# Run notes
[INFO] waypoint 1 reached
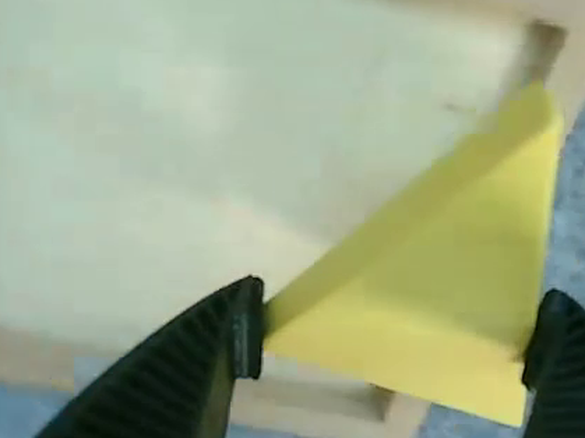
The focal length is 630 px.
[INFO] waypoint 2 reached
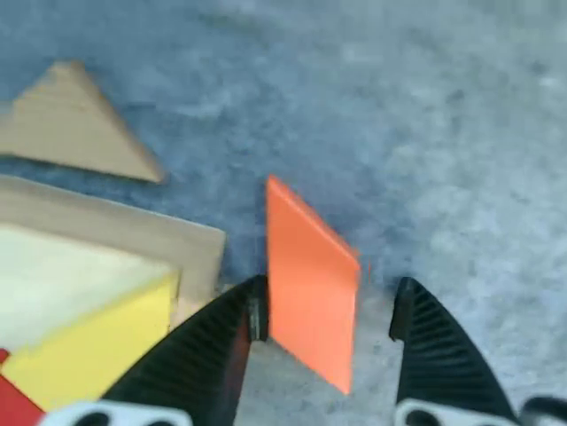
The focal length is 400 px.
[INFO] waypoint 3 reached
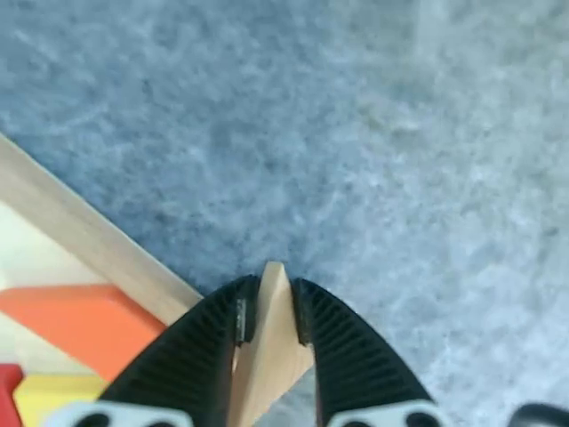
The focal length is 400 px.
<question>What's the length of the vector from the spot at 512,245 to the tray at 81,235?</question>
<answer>11.8cm</answer>
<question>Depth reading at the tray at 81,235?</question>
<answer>10.8cm</answer>
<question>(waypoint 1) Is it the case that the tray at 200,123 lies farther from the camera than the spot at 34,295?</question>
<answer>no</answer>
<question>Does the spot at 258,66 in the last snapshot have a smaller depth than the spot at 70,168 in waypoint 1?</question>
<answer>yes</answer>
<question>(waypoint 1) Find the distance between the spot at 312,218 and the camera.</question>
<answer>13.4cm</answer>
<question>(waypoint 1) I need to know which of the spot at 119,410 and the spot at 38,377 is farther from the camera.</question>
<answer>the spot at 38,377</answer>
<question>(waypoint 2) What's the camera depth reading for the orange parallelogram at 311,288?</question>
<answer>10.9cm</answer>
